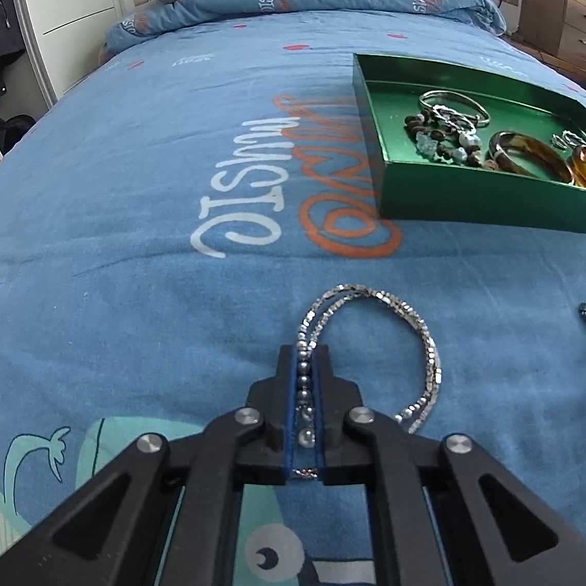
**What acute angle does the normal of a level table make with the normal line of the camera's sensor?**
32 deg.

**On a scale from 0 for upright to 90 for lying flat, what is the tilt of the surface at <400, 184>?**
4 deg.

